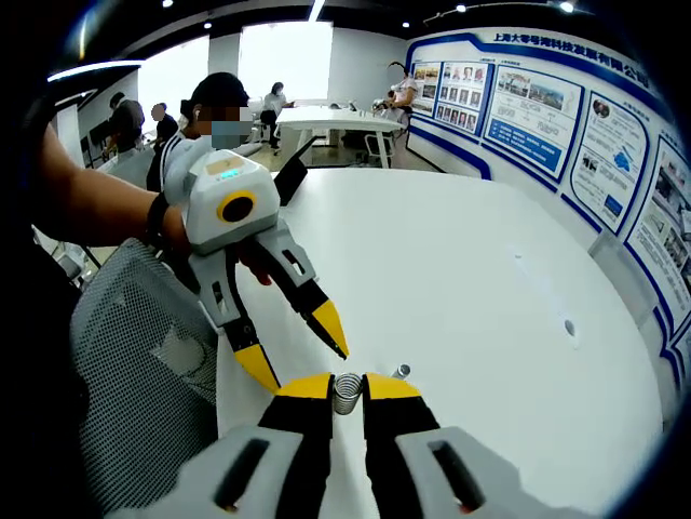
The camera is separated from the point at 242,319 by fifteen centimetres.
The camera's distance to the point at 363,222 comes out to forty-five centimetres.
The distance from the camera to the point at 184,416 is fifteen centimetres.
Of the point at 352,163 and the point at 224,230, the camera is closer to the point at 224,230.
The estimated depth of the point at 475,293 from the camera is thirty-four centimetres.
